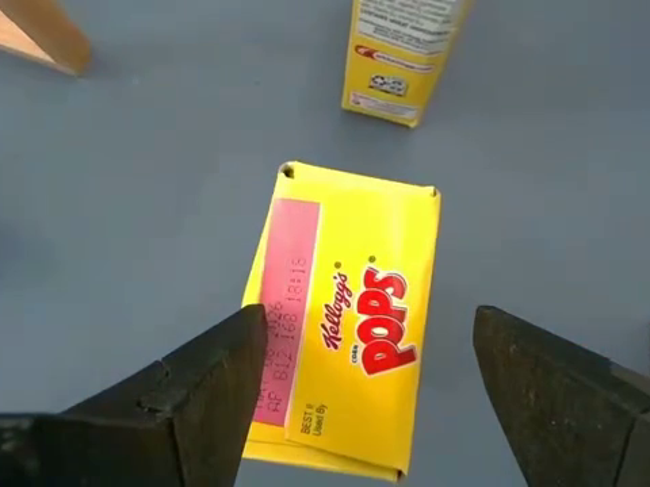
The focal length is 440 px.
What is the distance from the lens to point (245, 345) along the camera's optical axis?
8.8 cm

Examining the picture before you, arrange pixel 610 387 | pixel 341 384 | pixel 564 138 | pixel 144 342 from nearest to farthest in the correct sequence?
pixel 610 387, pixel 341 384, pixel 144 342, pixel 564 138

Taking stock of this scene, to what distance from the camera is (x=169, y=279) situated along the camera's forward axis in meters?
0.221

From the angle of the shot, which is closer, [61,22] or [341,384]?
[341,384]

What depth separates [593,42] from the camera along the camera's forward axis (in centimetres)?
25.1

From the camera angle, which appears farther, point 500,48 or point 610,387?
point 500,48

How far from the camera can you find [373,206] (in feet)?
0.356

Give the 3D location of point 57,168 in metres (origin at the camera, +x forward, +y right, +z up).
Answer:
(0.228, -0.139, 0.039)

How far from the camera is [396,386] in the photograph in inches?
3.85

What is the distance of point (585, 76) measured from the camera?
0.811 ft

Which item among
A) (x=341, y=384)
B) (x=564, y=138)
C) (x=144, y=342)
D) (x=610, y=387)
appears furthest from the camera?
(x=564, y=138)

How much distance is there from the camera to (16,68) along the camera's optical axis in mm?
234

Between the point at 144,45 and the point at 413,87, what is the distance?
0.150 meters

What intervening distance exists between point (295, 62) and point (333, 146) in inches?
2.08

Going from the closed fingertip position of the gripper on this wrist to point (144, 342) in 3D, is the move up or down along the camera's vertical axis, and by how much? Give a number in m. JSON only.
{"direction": "down", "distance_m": 0.029}

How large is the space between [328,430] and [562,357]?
5.1 cm

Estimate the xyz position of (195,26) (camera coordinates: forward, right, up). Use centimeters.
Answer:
(24.3, -7.1, 12.0)

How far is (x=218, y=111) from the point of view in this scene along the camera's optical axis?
0.774 ft

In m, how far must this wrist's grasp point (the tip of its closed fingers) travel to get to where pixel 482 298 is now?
0.135

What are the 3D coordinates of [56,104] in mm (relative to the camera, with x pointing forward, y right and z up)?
(233, -142, 73)

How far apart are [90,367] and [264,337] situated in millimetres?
153

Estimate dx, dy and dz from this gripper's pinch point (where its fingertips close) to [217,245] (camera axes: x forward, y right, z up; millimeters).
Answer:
(115, -67, 19)

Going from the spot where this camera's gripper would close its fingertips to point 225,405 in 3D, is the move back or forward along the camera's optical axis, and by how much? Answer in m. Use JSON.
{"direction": "back", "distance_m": 0.031}

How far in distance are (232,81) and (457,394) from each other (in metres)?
0.202

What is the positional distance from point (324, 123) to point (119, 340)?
0.498 ft

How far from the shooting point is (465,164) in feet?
0.774

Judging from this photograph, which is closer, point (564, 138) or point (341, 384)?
point (341, 384)
